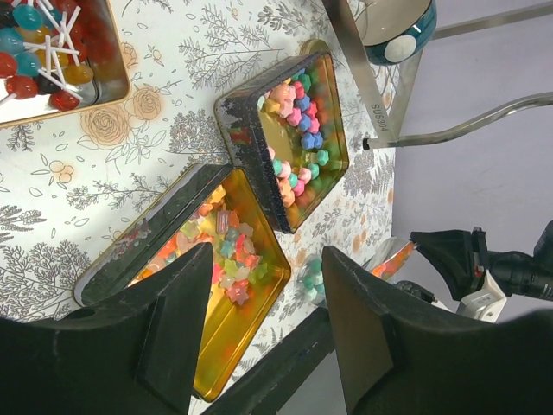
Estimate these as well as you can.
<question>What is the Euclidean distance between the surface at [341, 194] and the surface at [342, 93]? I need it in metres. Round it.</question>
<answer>0.18 metres</answer>
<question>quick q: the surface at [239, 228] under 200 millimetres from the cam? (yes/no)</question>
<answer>no</answer>
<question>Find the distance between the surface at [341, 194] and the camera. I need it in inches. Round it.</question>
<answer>25 inches</answer>
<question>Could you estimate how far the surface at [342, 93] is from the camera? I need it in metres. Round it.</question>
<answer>0.58 metres</answer>
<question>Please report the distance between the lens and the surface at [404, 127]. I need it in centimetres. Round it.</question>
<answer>86 centimetres</answer>
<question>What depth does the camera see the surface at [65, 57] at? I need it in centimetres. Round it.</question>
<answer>22 centimetres</answer>
